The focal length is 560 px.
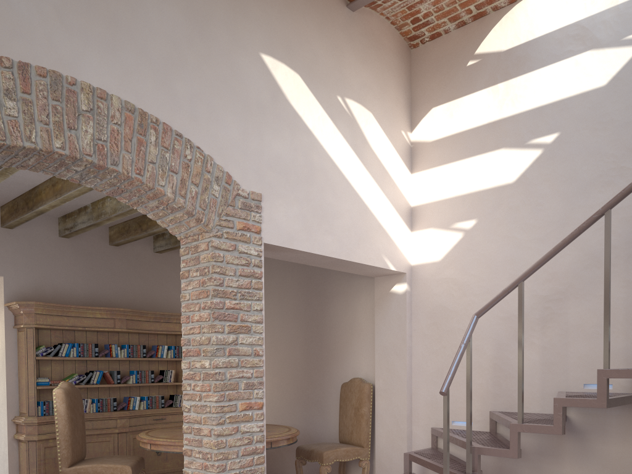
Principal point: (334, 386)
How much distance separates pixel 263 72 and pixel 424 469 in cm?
361

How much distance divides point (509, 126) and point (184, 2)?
2713 mm

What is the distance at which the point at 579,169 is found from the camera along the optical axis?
14.3 ft

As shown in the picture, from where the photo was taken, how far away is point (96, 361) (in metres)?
6.03

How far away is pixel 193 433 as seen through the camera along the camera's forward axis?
3.91m

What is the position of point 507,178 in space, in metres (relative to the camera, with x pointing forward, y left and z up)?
(4.74, -1.46, 1.77)

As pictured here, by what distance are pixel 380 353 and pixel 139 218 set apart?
281 centimetres

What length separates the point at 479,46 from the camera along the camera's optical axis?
16.0ft

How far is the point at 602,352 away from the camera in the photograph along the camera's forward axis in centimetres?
428

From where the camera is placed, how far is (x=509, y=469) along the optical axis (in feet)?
15.8

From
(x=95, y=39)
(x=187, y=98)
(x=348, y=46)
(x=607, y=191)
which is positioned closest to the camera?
(x=95, y=39)

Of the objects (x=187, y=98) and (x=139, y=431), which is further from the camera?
(x=139, y=431)

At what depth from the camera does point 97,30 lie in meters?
3.10

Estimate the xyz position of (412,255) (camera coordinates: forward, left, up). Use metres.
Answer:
(5.40, -0.75, 1.27)

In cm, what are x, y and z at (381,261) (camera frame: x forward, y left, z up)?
(506, -42, 113)

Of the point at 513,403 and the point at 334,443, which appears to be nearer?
the point at 513,403

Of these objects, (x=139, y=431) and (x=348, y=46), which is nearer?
(x=348, y=46)

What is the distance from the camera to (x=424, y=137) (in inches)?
208

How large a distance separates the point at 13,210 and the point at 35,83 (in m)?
2.68

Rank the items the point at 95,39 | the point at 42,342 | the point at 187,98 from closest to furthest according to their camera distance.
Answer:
the point at 95,39
the point at 187,98
the point at 42,342

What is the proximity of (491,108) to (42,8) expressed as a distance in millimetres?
3477

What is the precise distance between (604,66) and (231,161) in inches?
114

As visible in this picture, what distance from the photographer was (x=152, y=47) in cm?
335
